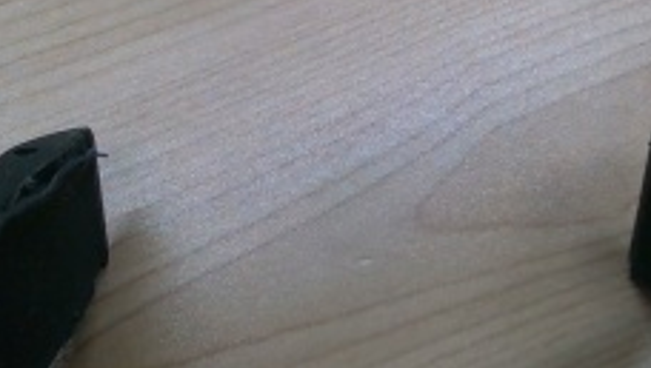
**Question:** Length of the straight line joining point 121,283 and point 286,346 (inches)? No need to be exact.
**Answer:** 1 inch

**Question:** Give me the depth of point 466,280. (in inches) No need to be exact.
**Answer:** 4 inches

**Question:** depth of point 286,346
(in inches) No need to be exact.
**Answer:** 4 inches

